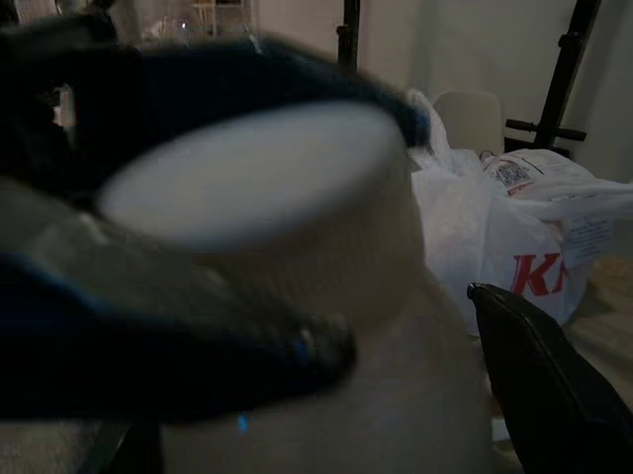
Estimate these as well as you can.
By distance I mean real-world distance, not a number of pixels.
- Between the spot at pixel (577, 356) and the spot at pixel (532, 173), how far is it? A rough figure will do. Reply in plain English.
- Going straight from the spot at pixel (532, 173) to the spot at pixel (577, 356) covers 343mm.
- Between the spot at pixel (156, 283) and the spot at pixel (515, 227), how far is it? A rough figure will do. Reply in plain English.
- Going straight from the spot at pixel (515, 227) to the spot at pixel (156, 283) covers 308mm.
- Between the spot at pixel (570, 202) and the spot at pixel (457, 238), how far is it? A rough figure will do. Reply in plain English.
- Going straight from the spot at pixel (457, 238) to the spot at pixel (570, 202) covers 91mm.
- What's the camera's distance to the spot at pixel (570, 202)? A rough figure will do. Reply in plain English.
- Looking through the camera, the spot at pixel (570, 202) is about 313mm away.
- How far away from the viewer does the spot at pixel (457, 238) sit? A rough figure will do. Reply in plain English.
- The range from the camera to the spot at pixel (457, 238) is 317mm.
